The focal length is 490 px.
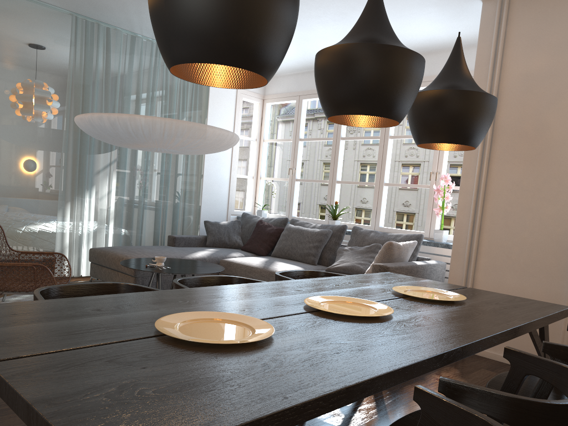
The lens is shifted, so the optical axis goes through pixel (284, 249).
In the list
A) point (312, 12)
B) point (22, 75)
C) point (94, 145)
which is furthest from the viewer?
point (94, 145)

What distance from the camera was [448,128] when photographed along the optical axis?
7.25 feet

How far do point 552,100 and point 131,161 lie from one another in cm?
424

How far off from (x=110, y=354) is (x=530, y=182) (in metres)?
3.40

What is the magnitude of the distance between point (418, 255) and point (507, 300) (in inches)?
97.1

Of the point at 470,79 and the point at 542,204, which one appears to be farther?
the point at 542,204

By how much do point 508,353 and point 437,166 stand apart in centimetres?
383

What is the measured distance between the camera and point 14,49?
15.2 feet

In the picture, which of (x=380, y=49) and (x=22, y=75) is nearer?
(x=380, y=49)

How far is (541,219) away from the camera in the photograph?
3583 mm

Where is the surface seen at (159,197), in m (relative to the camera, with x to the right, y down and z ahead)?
(-1.51, -0.63, 5.96)

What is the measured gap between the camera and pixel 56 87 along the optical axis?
4.95 metres

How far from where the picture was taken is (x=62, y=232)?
518cm

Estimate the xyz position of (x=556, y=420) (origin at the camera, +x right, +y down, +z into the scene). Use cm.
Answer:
(65, 41, 116)

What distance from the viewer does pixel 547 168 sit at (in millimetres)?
3552

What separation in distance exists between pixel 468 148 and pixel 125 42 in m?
4.35

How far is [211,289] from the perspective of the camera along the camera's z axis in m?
2.12

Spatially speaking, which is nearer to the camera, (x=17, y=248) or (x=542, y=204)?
(x=542, y=204)

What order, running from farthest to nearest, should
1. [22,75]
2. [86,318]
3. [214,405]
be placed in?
[22,75] > [86,318] > [214,405]

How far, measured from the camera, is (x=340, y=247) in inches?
199

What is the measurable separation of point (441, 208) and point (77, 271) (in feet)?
12.9

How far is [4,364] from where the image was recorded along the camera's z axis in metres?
1.07

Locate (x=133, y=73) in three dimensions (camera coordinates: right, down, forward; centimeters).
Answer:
(-169, -198, 551)
